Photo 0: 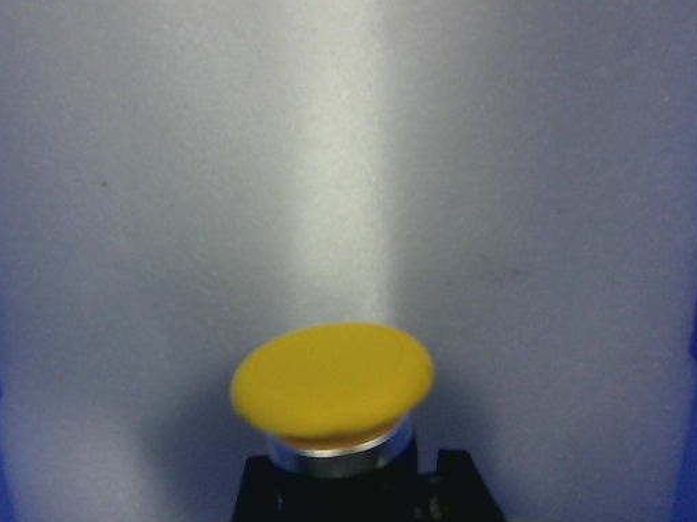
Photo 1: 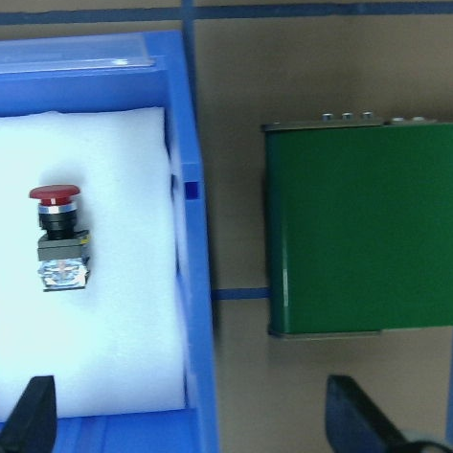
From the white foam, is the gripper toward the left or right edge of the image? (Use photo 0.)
right
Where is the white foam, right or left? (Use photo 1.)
left
